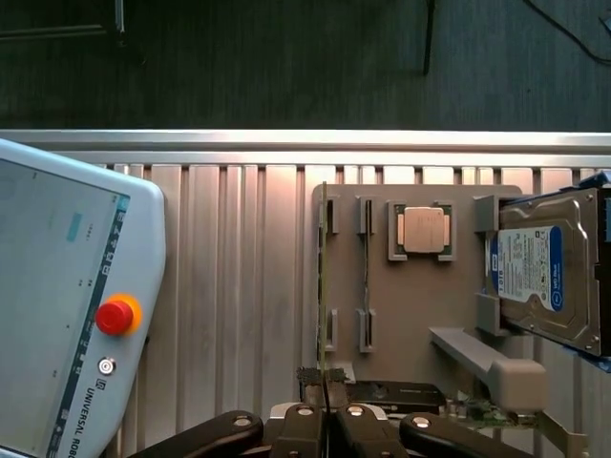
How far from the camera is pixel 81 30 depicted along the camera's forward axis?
1095 mm

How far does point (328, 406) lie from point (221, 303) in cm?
29.3

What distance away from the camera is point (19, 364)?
0.355 metres

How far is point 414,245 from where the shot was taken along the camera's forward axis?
356 mm

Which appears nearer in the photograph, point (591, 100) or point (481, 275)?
point (481, 275)

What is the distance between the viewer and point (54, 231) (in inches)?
13.96

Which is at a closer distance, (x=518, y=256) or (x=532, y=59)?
(x=518, y=256)

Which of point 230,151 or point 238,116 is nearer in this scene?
point 230,151

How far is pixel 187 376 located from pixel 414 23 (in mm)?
1309

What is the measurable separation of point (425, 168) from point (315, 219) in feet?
0.405

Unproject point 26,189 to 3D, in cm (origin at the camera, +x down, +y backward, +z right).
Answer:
(-4.2, -35.6, -26.7)

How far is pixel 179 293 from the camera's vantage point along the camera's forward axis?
384 mm

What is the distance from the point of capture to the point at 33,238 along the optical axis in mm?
356

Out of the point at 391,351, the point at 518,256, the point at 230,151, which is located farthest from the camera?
the point at 230,151

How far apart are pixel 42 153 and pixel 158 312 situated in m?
0.188

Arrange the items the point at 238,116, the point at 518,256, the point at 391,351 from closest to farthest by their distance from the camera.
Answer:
the point at 518,256, the point at 391,351, the point at 238,116

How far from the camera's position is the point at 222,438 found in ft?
0.260

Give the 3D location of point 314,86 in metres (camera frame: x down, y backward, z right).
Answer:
(-0.484, -1.234, 0.033)

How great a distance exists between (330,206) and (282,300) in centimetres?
10.6

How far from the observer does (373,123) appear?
122.7cm

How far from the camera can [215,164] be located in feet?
1.276

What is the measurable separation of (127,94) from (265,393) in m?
1.196

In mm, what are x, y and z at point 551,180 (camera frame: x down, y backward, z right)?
(-53, -377, 250)
